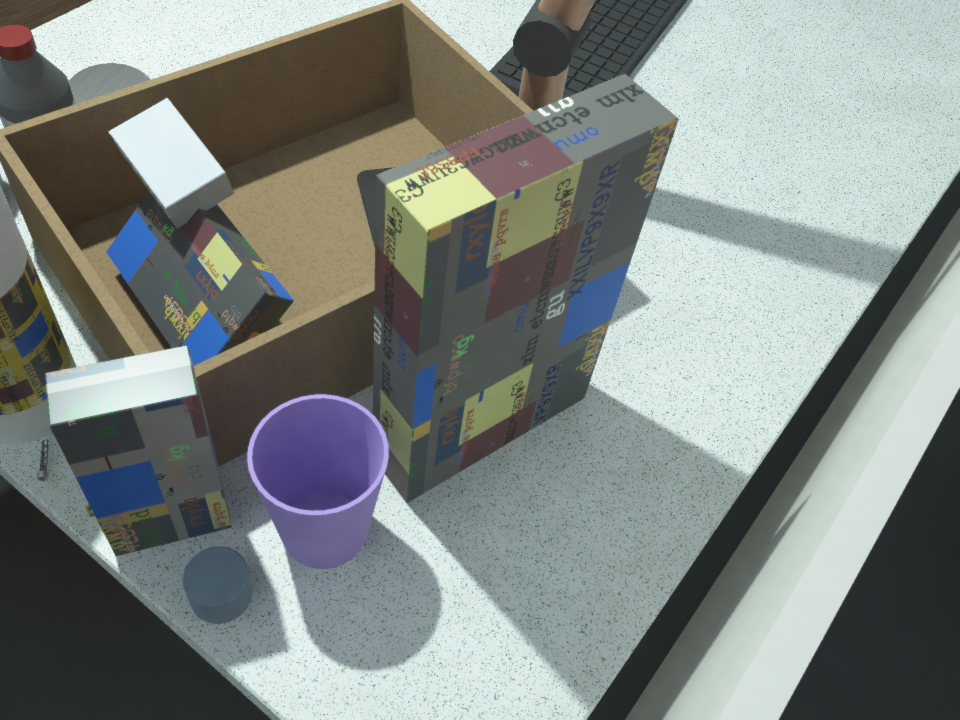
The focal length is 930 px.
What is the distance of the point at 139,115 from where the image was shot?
0.749 metres

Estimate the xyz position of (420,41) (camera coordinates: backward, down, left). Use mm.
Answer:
(-902, -310, 58)

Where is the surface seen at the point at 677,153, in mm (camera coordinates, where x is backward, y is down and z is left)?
(-990, -221, -211)

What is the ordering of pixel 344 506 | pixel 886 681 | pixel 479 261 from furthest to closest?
pixel 886 681 > pixel 344 506 > pixel 479 261

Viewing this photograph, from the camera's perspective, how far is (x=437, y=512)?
0.709 meters

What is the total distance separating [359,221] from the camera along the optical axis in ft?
2.886

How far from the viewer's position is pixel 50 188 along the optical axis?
0.796 m

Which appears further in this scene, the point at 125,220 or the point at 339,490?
the point at 125,220

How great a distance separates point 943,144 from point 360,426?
0.787 meters

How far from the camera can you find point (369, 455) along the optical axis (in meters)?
0.646

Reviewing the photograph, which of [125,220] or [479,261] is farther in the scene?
[125,220]

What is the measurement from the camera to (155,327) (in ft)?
2.567

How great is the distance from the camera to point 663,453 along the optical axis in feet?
2.499

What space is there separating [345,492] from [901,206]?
66.5 cm

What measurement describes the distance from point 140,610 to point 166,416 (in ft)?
2.872

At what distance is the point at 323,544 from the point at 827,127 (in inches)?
29.76

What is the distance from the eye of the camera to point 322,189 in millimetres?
900

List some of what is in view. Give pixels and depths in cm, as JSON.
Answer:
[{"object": "box", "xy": [140, 448], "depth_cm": 56.8}, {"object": "bolt", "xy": [43, 461], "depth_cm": 69.5}]
